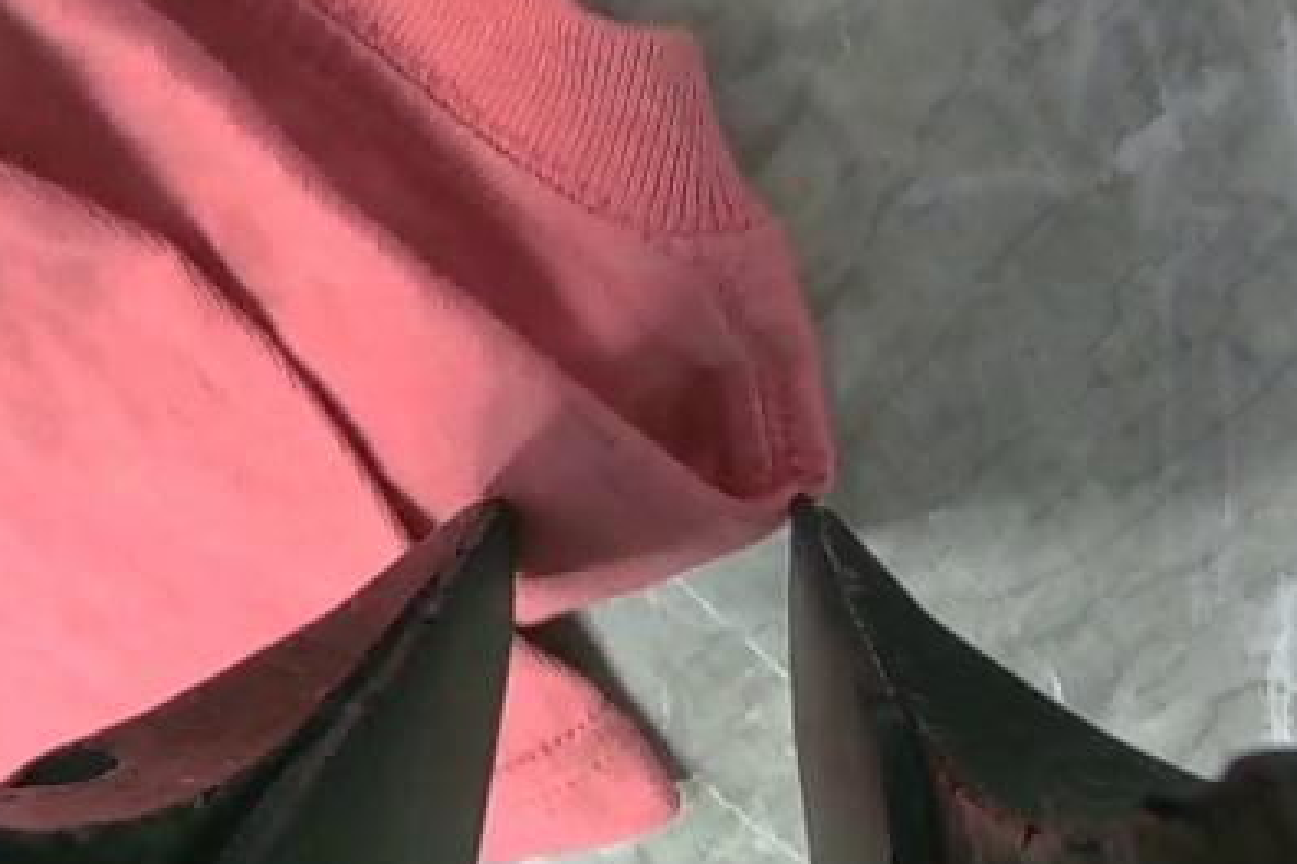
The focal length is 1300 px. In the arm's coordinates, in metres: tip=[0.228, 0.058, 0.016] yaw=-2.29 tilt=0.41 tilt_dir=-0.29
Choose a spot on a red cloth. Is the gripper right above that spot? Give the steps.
Red cloth: pixel (136, 215)
Spot straight below the gripper: (647, 541)
Error right in the image: about -0.050 m
Error up in the image: about 0.040 m
Image right, in the arm's axes = (cos(yaw), sin(yaw)) = (cos(-2.29), sin(-2.29)) = (-0.659, -0.752)
Image up, in the arm's axes = (-sin(yaw), cos(yaw)) = (0.752, -0.659)
Move = error right * image right + error up * image up = -0.050 * (-0.659, -0.752) + 0.040 * (0.752, -0.659) = (0.063, 0.011) m
Goal = tip + move = (0.228, 0.058) + (0.063, 0.011) = (0.291, 0.069) m
Distance to move = sqrt(0.063^2 + 0.011^2) = 0.064 m
Lined up (within 0.02 m)? 0.064 >= 0.02, so no
